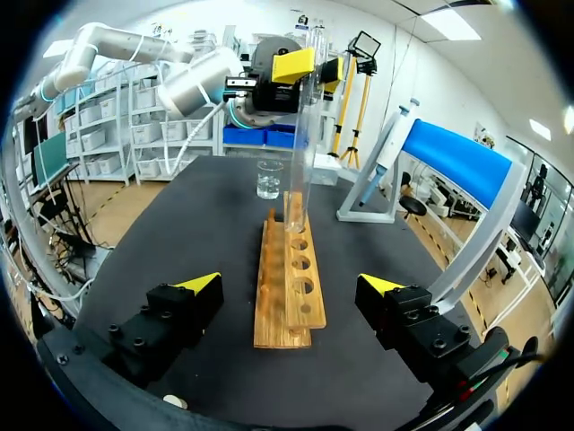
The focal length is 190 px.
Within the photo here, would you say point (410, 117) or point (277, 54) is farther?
point (410, 117)

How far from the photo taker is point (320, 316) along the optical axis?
0.482 feet

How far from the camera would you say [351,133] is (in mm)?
2239

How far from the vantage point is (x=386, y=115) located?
6.946ft

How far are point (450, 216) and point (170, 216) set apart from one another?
3.481m

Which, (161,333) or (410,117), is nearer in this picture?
(161,333)

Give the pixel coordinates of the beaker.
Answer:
[268,178]

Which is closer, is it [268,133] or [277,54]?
[277,54]

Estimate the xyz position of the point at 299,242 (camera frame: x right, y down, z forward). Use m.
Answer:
(0.010, 0.041, 0.234)

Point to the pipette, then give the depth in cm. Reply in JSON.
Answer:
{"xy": [385, 162], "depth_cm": 29.6}

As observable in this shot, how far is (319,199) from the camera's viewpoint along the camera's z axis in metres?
0.509

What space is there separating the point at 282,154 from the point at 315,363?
215.8 cm

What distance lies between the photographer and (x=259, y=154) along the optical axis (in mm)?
2114

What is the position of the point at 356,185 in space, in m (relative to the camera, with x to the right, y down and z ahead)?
(0.146, -0.054, 0.402)

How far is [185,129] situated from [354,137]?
6.126 feet

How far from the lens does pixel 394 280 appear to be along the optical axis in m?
0.292

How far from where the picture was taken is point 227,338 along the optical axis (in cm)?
18.4

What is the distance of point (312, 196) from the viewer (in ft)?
1.717

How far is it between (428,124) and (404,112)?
4.6cm
